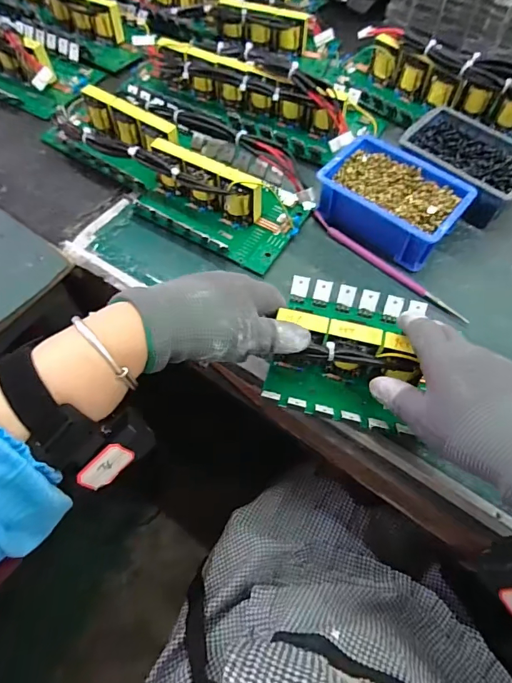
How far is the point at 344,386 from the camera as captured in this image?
0.395 metres

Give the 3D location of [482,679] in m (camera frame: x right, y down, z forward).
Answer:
(0.223, 0.333, 0.423)

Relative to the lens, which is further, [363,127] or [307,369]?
[363,127]

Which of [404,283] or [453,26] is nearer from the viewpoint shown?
[404,283]

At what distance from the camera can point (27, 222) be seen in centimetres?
50.2

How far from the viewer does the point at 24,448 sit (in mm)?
243

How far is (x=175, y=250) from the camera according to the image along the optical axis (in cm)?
48.0

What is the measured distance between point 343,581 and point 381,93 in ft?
2.059

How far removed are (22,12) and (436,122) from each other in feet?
2.136

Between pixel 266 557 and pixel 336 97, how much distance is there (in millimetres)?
529

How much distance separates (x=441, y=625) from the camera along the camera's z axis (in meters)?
0.446

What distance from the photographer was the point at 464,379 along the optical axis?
278 millimetres

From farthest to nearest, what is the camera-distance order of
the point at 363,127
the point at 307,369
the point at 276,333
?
the point at 363,127
the point at 307,369
the point at 276,333

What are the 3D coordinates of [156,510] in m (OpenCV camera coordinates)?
(-0.246, 0.417, 1.062)

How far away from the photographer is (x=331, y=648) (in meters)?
0.338

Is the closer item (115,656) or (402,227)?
(402,227)

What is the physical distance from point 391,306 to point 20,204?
17.51 inches

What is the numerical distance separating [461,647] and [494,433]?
0.329 metres

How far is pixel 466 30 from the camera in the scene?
2.053 feet

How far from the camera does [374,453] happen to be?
38.2 centimetres

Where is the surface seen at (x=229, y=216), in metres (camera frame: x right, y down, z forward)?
(-0.031, -0.142, 0.488)

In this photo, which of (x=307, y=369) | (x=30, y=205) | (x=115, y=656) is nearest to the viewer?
(x=307, y=369)

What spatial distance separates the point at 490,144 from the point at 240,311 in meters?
0.408
